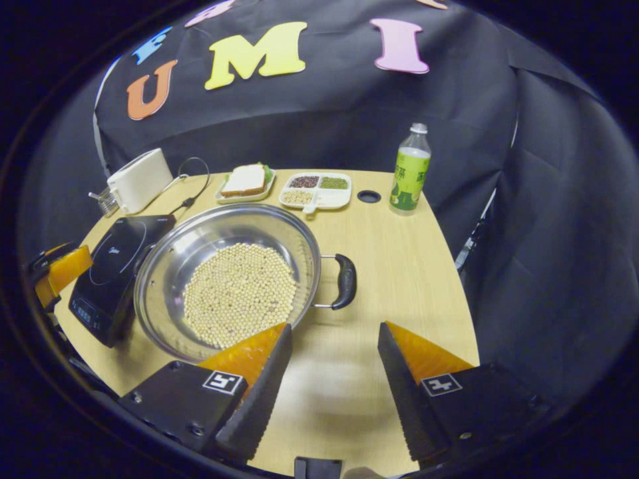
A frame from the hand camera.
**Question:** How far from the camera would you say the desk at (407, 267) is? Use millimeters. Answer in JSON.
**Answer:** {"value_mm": 328}

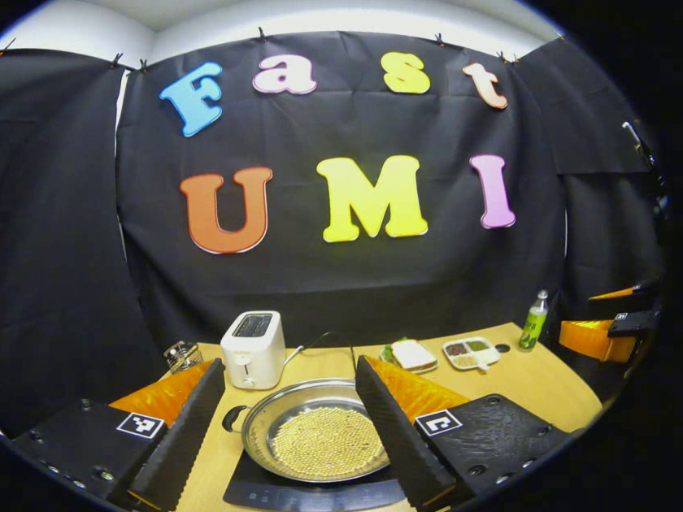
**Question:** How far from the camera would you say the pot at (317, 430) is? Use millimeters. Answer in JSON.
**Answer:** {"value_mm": 352}

